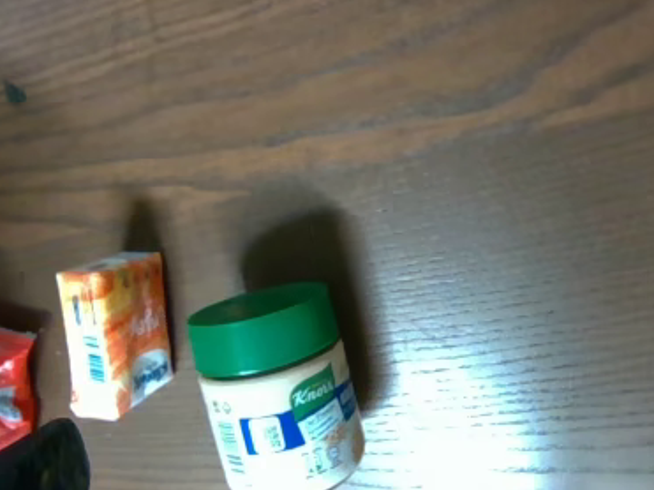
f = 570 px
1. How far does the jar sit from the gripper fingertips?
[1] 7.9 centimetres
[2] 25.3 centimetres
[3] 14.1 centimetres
3
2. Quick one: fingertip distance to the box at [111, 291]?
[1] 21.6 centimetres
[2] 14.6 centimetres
1
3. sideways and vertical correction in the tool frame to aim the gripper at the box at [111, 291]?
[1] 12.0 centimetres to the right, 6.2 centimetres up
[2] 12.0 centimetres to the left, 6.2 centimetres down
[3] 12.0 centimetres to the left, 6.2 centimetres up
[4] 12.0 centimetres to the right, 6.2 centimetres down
2
